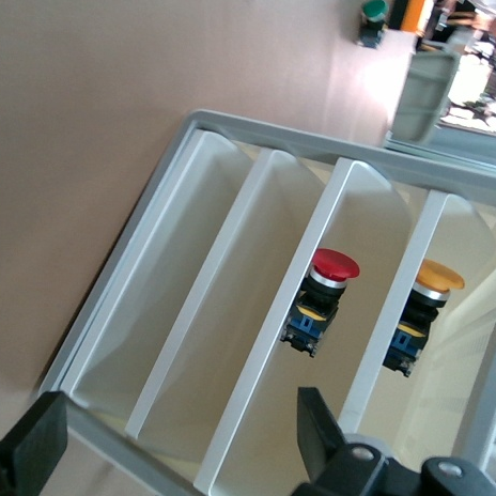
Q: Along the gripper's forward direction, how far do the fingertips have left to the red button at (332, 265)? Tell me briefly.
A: That'd be 14.2 centimeters.
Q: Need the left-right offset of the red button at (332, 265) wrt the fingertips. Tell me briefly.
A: 10.0 centimeters right or so.
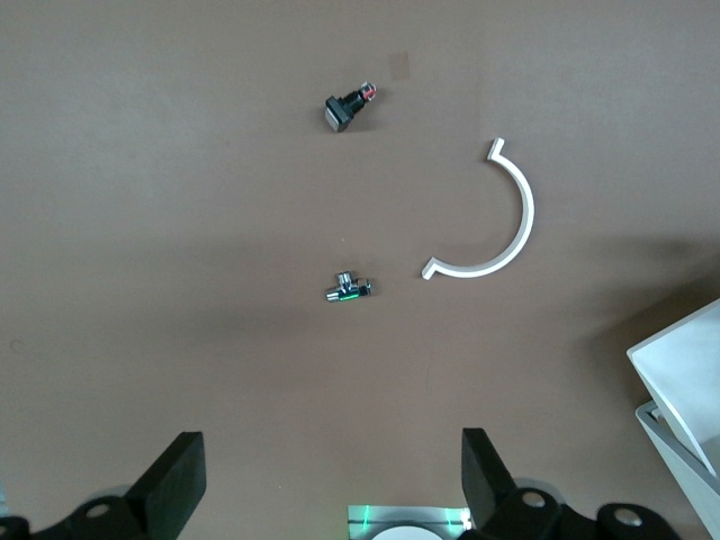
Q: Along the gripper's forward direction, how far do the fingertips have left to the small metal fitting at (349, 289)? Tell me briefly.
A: That'd be 41.6 centimeters.
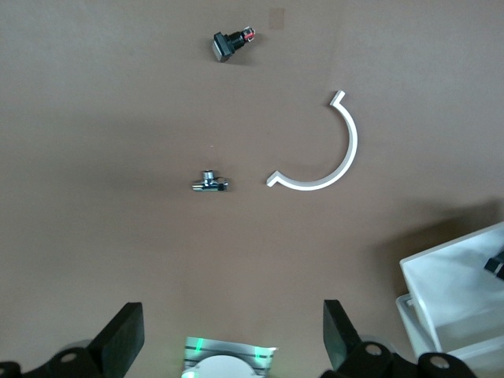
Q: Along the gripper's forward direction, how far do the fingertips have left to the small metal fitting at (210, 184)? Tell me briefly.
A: That'd be 37.4 centimeters.
